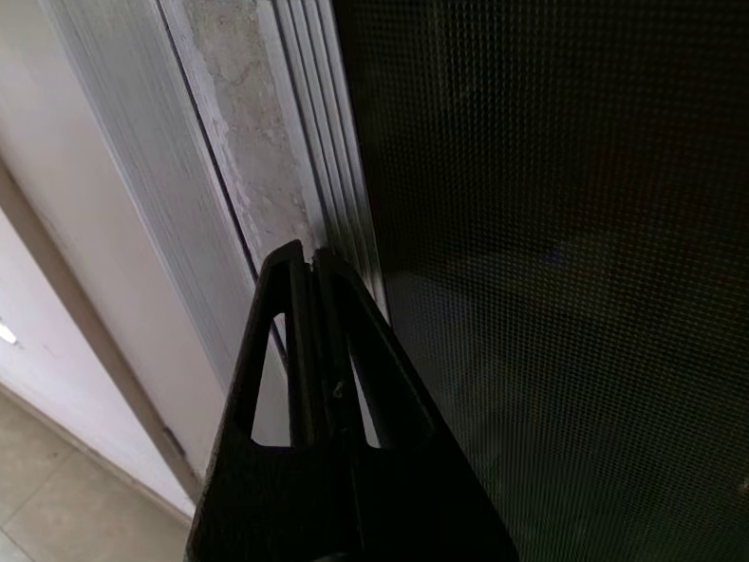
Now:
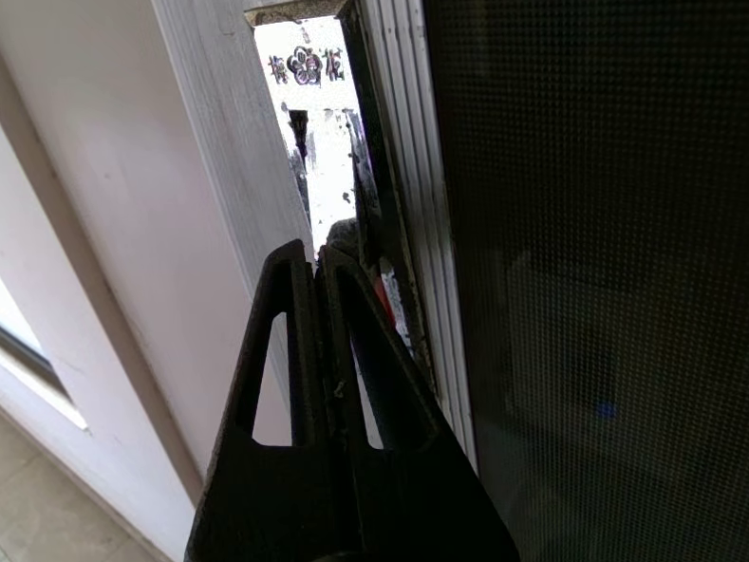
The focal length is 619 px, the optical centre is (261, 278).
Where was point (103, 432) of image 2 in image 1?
[33, 343]
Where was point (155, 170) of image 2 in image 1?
[32, 15]
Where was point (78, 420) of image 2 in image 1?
[7, 334]
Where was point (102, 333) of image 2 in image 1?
[9, 230]
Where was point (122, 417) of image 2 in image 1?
[47, 323]
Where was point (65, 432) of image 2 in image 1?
out of view
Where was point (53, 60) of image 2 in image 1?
out of view
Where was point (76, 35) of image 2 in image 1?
out of view
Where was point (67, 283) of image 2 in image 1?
out of view
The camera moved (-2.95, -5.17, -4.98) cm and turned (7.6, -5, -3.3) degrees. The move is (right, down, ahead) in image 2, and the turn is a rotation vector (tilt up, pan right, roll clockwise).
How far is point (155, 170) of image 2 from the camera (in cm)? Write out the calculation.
In image 1: (32, 15)
Lens distortion: small
With the camera's turn undone = (32, 15) rotated by (-7.6, 5, 3.3) degrees = (113, 103)
Disparity in y = 103 - 170 = -67 px
Pixels from centre = 103 - 278 = -175 px
Depth = (focal length * move down - pixels from centre * move ahead) / disparity = (619 * (-5.17) - (-175) * (-4.98)) / (-67) = (-3200.23 - 871.5) / (-67) = -4071.73 / (-67) = 60.8 cm
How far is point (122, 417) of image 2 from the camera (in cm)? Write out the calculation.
In image 1: (47, 323)
Lens distortion: small
With the camera's turn undone = (47, 323) rotated by (-7.6, 5, 3.3) degrees = (98, 394)
Disparity in x = 98 - 122 = -24 px
Pixels from centre = 98 - 261 = -163 px
Depth = (focal length * move right - pixels from centre * move ahead) / disparity = (619 * (-2.95) - (-163) * (-4.98)) / (-24) = (-1826.05 - 811.74) / (-24) = -2637.79 / (-24) = 109.9 cm
